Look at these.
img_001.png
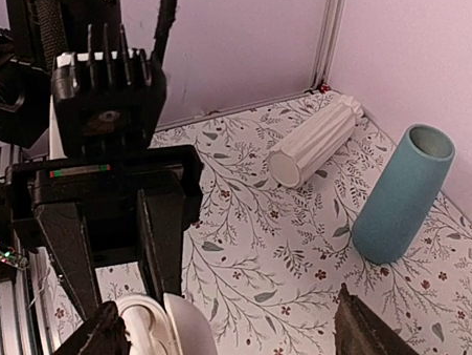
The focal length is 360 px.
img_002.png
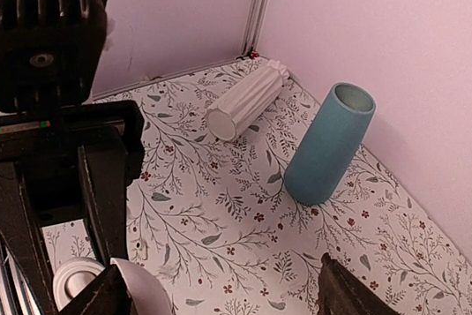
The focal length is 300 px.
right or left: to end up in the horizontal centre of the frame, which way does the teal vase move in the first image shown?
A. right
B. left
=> B
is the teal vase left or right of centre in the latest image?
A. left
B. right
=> B
